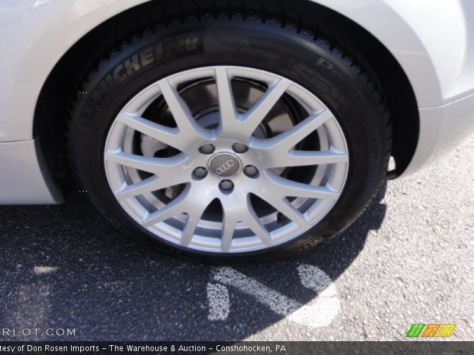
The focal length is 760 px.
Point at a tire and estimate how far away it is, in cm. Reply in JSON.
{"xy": [243, 48], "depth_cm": 140.9}
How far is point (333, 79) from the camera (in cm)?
143.3
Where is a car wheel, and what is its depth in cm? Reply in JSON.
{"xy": [231, 134], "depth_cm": 152.3}
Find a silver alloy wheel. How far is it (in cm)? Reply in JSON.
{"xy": [225, 160], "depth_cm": 156.6}
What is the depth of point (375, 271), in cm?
171.6
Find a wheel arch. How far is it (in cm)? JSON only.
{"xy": [138, 18], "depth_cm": 144.2}
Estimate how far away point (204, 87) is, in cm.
156.4
